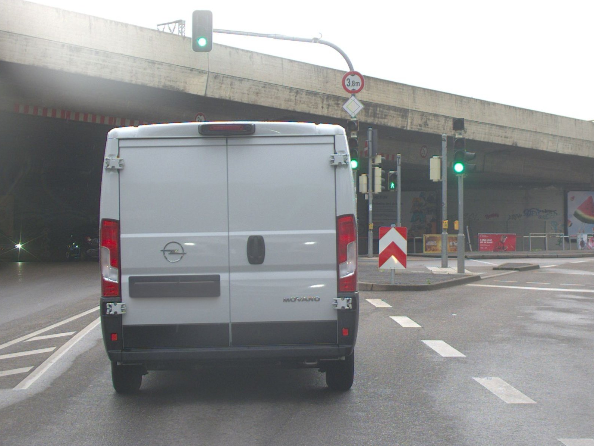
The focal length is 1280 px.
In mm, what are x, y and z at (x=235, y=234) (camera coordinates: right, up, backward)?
(-467, -85, -9667)

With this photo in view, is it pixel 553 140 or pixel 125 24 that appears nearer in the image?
pixel 125 24

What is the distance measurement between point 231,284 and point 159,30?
98.2 feet

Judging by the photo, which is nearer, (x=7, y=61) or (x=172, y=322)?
(x=172, y=322)

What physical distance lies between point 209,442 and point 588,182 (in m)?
61.5

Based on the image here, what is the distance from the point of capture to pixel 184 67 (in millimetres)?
39484

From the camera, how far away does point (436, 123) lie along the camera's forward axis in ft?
166

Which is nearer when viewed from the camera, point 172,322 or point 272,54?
point 172,322

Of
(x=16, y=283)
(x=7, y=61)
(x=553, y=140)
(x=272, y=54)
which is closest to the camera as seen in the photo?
(x=16, y=283)

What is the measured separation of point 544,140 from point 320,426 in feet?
162

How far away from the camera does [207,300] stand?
968 cm

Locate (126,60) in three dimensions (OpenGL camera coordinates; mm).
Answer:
(-5003, 4724, -37446)

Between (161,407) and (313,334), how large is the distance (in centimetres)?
130

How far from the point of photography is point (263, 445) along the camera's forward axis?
27.0ft

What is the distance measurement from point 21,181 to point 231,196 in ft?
203

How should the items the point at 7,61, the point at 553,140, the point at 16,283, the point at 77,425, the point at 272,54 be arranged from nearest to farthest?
1. the point at 77,425
2. the point at 16,283
3. the point at 7,61
4. the point at 272,54
5. the point at 553,140

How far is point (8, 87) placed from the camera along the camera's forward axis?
1473 inches

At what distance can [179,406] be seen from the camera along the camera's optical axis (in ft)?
32.5

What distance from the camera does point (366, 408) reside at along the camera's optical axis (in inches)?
380

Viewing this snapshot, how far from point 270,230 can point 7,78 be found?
29.2 m

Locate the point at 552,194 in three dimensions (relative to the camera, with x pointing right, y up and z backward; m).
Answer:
(13.59, 1.51, -67.81)

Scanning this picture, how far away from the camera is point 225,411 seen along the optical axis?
9.70 m

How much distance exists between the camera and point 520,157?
6076 cm
